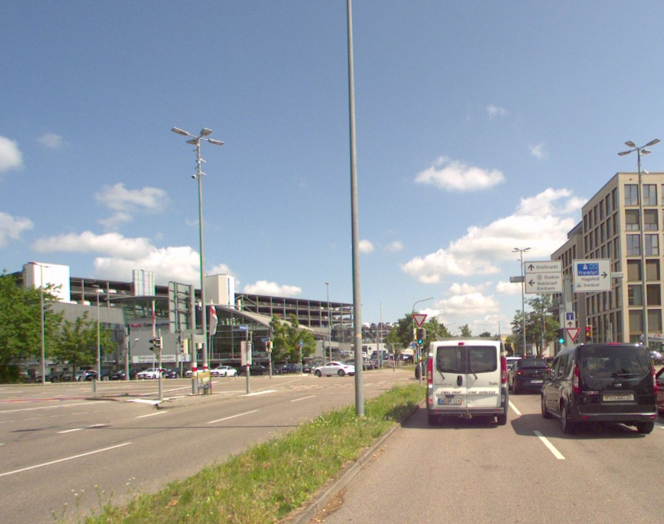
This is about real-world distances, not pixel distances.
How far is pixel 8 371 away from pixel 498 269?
198 feet

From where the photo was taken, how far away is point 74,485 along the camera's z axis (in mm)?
7146

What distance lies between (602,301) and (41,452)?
74191mm

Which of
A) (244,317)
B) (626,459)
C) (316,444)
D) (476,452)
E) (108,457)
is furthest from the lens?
(244,317)

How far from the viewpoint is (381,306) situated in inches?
2589

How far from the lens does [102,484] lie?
6967mm

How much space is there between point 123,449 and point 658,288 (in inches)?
2718

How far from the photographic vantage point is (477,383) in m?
9.90

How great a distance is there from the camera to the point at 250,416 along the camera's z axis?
15095 mm

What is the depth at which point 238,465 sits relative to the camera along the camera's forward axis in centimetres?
657

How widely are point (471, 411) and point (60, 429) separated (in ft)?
37.7

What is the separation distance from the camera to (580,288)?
24105mm

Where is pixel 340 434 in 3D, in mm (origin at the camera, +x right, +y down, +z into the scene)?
(152, 2881, 8216)

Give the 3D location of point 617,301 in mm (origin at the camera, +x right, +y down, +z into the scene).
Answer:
(40629, 4758, 62587)

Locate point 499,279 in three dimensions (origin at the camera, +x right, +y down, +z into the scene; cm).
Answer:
(904, 74, 2541)

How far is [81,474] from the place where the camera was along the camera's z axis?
25.9 feet

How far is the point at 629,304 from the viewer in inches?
2346

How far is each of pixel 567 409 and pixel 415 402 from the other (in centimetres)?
589

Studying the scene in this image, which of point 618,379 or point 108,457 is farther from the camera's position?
point 108,457

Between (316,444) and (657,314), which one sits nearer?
(316,444)

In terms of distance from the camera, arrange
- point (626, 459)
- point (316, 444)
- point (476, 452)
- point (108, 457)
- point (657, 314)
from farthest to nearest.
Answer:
point (657, 314)
point (108, 457)
point (316, 444)
point (476, 452)
point (626, 459)

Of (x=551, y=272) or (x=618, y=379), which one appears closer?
(x=618, y=379)

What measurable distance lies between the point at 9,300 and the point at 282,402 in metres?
56.2
